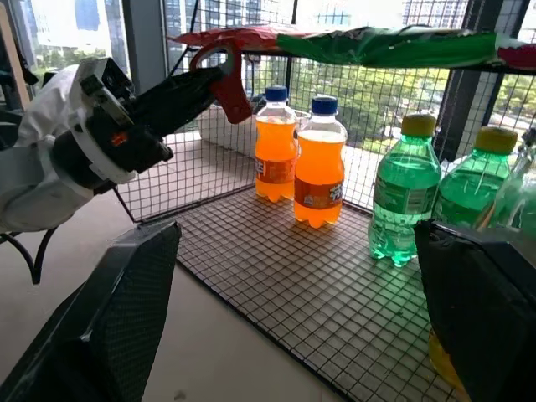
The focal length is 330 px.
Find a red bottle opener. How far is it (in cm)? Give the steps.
Position in the image: (228, 90)
Opposite edges: (205, 46), (252, 110)
Apparent size = sqrt((252 - 205)^2 + (110 - 46)^2) = 79 px
Actual size ≈ 6.4 cm
Depth = focal length * actual size / apparent size = 330 * 6.4 / 79 = 26.7 cm
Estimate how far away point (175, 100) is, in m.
0.243
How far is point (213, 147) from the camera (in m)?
0.673
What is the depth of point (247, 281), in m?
0.305
